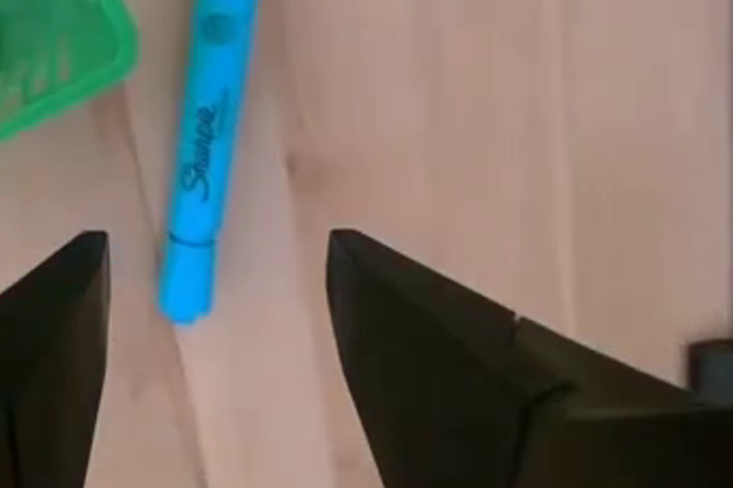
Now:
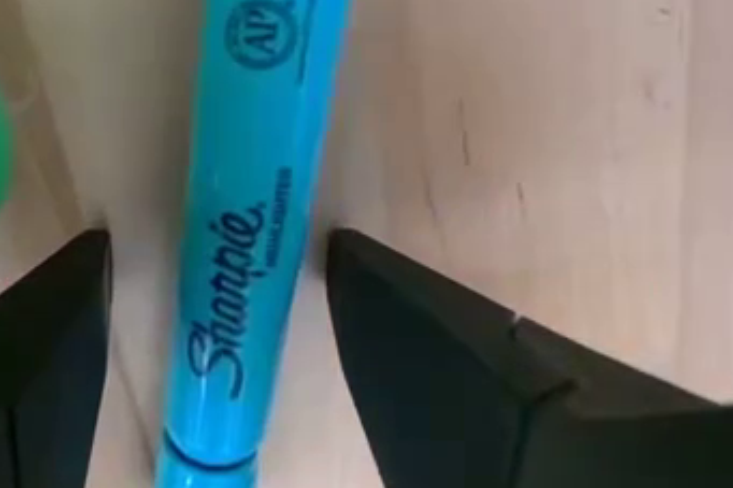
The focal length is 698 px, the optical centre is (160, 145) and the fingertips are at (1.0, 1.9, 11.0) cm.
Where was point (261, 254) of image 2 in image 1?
[216, 127]
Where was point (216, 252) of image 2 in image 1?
[196, 127]
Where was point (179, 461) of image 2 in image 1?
[175, 242]
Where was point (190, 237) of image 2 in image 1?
[188, 125]
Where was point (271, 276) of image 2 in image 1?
[221, 139]
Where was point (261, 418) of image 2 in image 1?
[220, 212]
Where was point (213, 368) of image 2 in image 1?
[194, 186]
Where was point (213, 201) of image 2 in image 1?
[195, 103]
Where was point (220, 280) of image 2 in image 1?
[197, 141]
